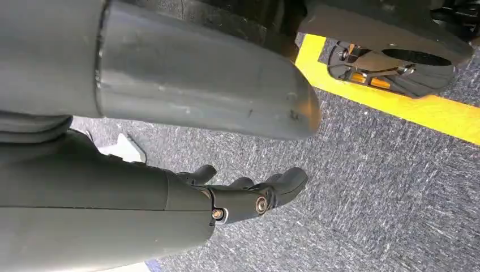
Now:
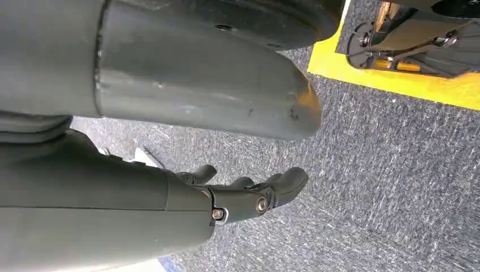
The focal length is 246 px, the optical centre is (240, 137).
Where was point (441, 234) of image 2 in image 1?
[394, 237]
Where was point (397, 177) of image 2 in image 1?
[361, 183]
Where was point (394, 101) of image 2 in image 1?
[365, 113]
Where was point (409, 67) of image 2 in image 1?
[381, 83]
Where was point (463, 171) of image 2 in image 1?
[417, 183]
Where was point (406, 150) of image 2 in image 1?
[372, 159]
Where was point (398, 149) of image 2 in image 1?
[365, 158]
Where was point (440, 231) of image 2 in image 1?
[393, 234]
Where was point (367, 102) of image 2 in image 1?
[342, 112]
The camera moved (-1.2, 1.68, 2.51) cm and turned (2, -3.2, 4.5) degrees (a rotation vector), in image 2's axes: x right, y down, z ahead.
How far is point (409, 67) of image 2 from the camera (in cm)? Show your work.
Match in image 1: (381, 83)
Lens distortion: small
Corrected for the turn = (381, 83) rotated by (-2, 3.2, -4.5) degrees = (394, 79)
Shift in x = 394 - 409 = -15 px
Pixels from centre = 394 - 240 = 154 px
Depth = (focal length · move right - pixels from centre · move ahead) / shift = (246 · (-1.2) - 154 · 2.51) / (-15) = (-295.2 - 386.54) / (-15) = -681.74 / (-15) = 45.4 cm
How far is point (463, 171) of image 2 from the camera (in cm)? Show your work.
Match in image 1: (417, 183)
Lens distortion: small
Corrected for the turn = (417, 183) rotated by (-2, 3.2, -4.5) degrees = (444, 179)
Shift in x = 444 - 463 = -19 px
Pixels from centre = 444 - 240 = 204 px
Depth = (focal length · move right - pixels from centre · move ahead) / shift = (246 · (-1.2) - 204 · 2.51) / (-19) = (-295.2 - 512.04) / (-19) = -807.24 / (-19) = 42.5 cm
